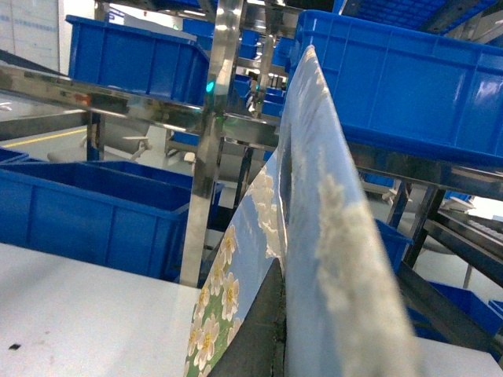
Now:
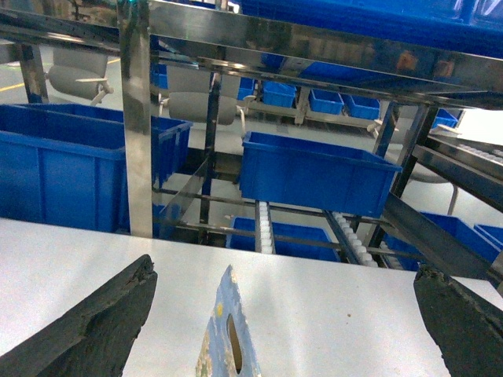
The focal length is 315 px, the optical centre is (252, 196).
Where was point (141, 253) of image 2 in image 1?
[189, 301]
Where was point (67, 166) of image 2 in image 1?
[133, 221]
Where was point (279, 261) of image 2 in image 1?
hidden
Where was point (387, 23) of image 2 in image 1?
[395, 141]
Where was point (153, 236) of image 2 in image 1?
[197, 286]
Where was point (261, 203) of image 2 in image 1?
hidden
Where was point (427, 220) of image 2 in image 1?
[437, 292]
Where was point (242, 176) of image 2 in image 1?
hidden
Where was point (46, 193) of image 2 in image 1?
[112, 242]
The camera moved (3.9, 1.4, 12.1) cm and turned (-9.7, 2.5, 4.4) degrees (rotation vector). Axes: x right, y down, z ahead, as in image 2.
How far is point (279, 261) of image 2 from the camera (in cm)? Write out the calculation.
In image 1: hidden, so can't triangulate
Estimated depth ~ 53.2 cm
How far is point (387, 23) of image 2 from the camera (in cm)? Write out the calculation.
In image 1: (395, 141)
Lens distortion: small
Without the rotation = (395, 141) rotated by (9.7, -2.5, -4.4) degrees = (378, 75)
Shift in y = 75 - 23 = 52 px
Pixels from centre = 75 - 196 = -121 px
Depth = (focal length * move down - pixels from centre * move ahead) / shift = (315 * 1.4 - (-121) * 12.1) / 52 = (441 - (-1464.1)) / 52 = 1905.1 / 52 = 36.6 cm
